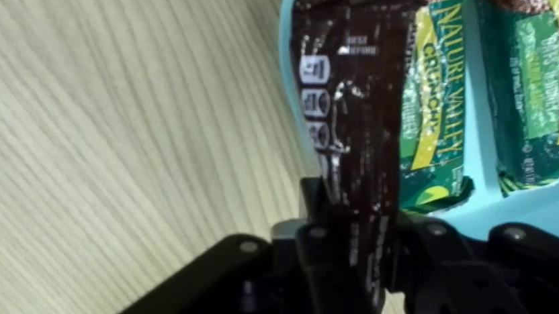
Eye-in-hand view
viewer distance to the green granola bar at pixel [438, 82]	189 millimetres
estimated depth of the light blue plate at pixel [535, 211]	250 millimetres
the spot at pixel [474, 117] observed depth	235 millimetres
